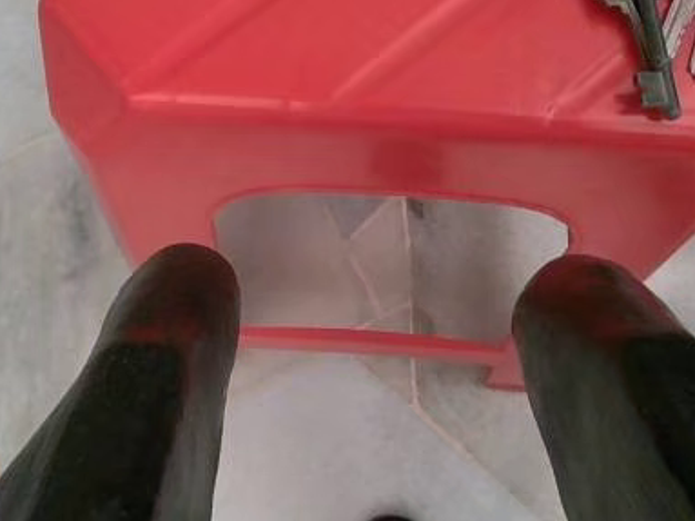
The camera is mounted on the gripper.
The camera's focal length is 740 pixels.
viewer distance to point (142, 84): 228 millimeters.
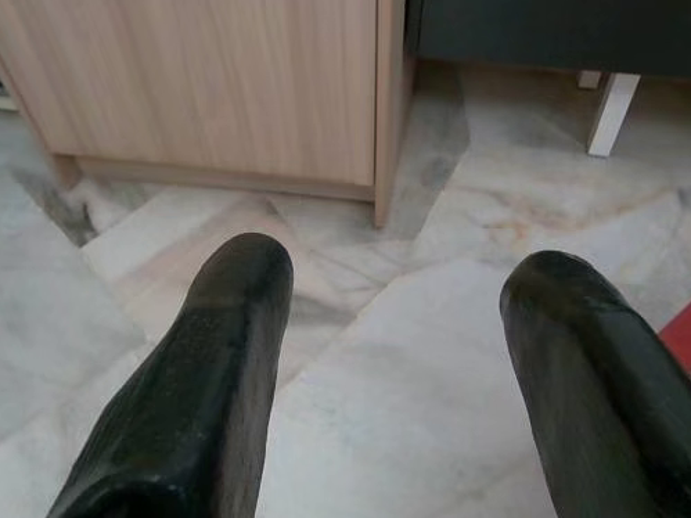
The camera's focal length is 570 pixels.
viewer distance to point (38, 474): 660 millimeters.
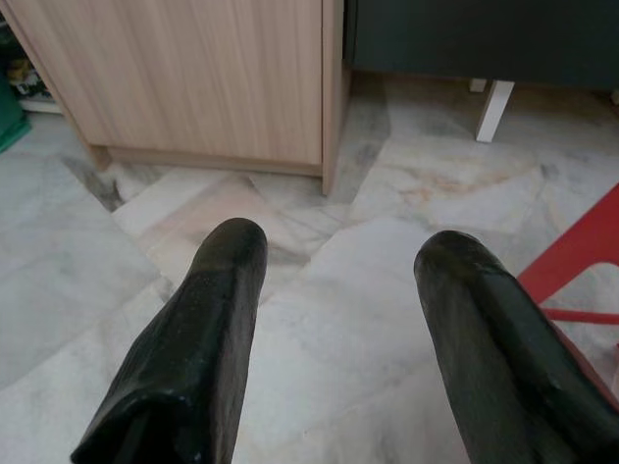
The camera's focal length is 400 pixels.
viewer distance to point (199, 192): 904 millimeters.
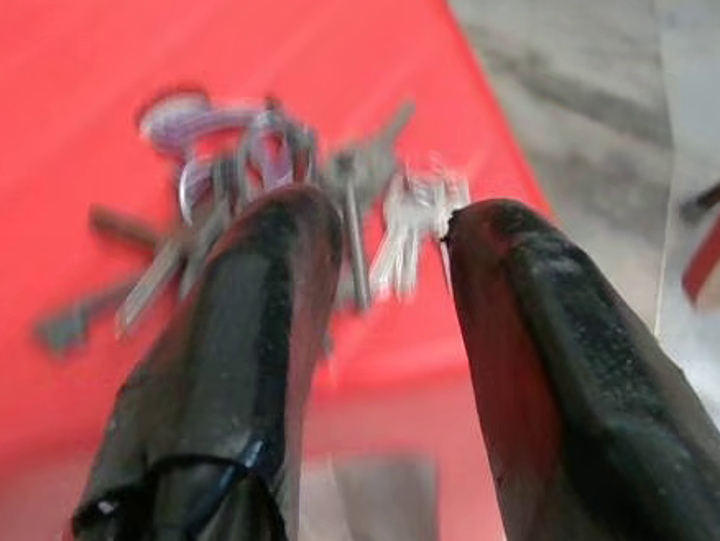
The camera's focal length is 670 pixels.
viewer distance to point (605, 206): 771 millimeters.
